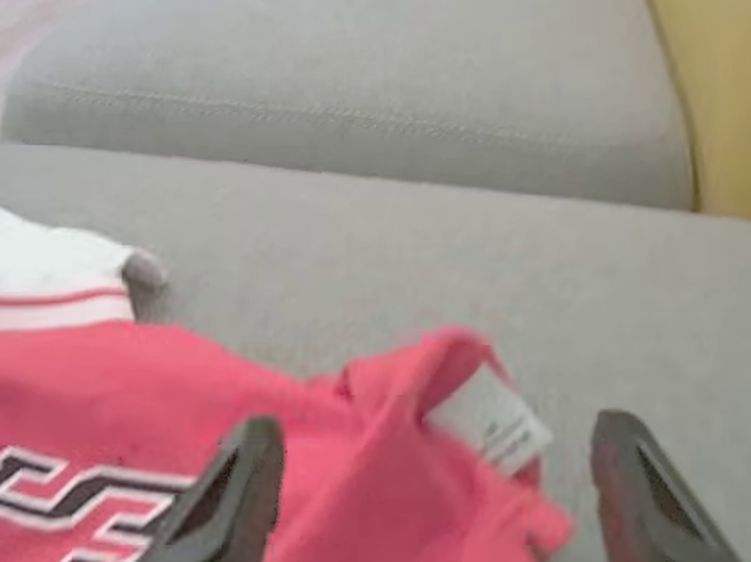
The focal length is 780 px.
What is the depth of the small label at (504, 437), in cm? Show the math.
True size ≈ 3.3 cm
Opposite edges: (454, 390), (535, 466)
Size in the image = sqrt((535 - 454)^2 + (466 - 390)^2) = 111 px
Depth = focal length * true size / size in the image = 780 * 3.3 / 111 = 23.2 cm
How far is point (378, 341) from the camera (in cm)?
30.7
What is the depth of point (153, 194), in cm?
39.1
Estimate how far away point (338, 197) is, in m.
0.40
